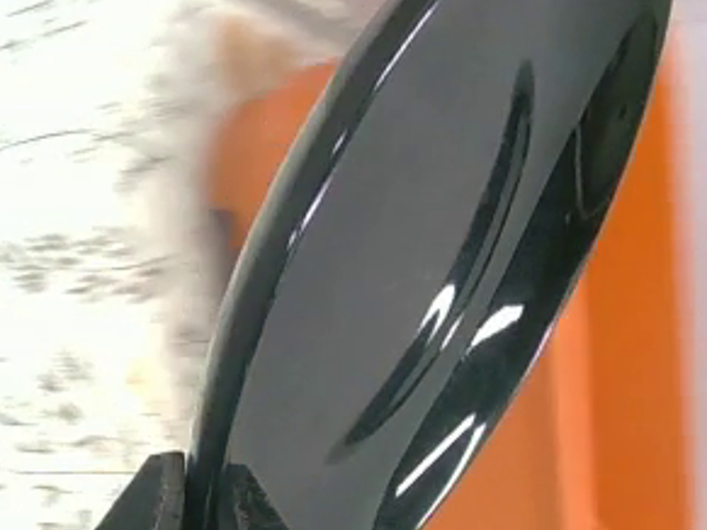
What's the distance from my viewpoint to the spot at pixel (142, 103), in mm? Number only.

415

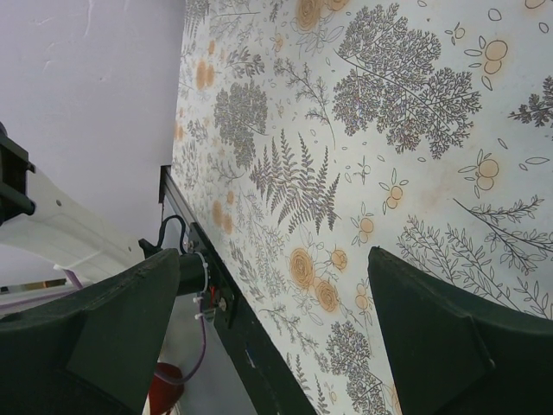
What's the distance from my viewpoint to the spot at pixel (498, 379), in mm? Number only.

61

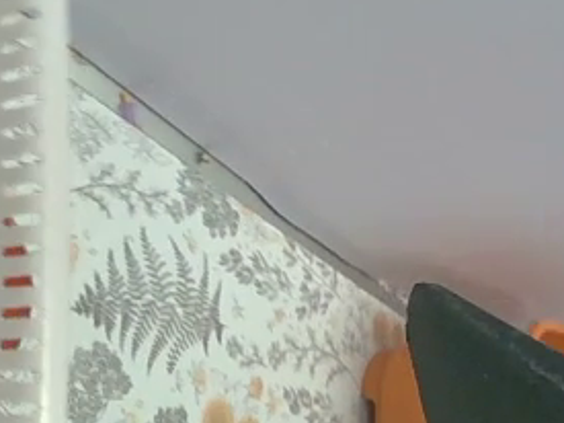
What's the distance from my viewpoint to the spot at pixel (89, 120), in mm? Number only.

531

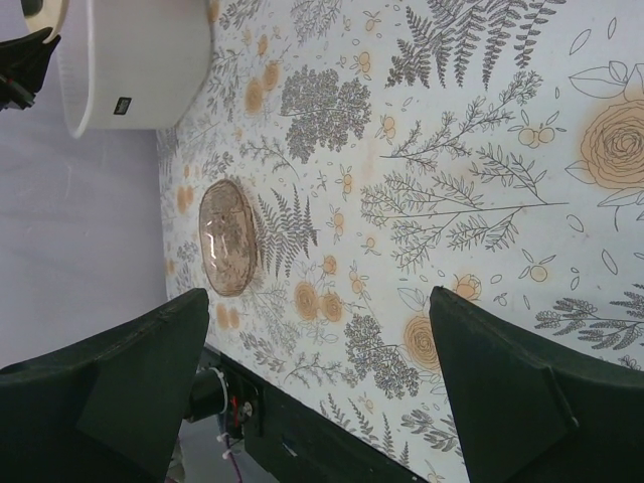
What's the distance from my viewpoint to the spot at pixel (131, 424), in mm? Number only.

89

